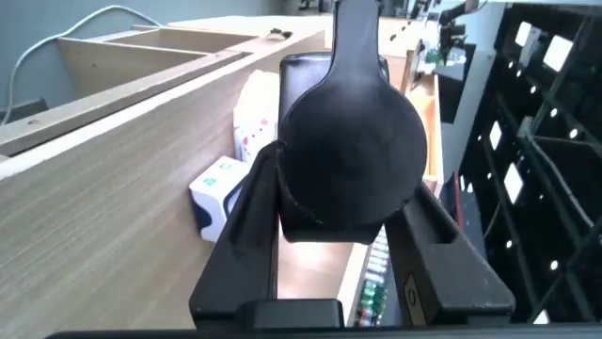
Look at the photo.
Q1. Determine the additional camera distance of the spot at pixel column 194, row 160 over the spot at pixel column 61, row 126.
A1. It's 4.4 inches deeper.

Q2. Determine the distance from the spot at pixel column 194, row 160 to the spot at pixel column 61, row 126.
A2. It's about 6.3 inches.

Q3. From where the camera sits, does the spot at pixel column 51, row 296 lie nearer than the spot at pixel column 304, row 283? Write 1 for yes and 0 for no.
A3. 1

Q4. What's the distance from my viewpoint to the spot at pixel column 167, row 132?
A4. Somewhere near 15.3 inches.

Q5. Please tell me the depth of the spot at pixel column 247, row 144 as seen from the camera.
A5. The depth is 20.2 inches.

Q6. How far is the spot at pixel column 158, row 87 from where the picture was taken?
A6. That's 18.5 inches.

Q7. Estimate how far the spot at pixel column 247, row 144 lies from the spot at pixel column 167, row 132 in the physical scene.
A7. Around 5.8 inches, point to point.

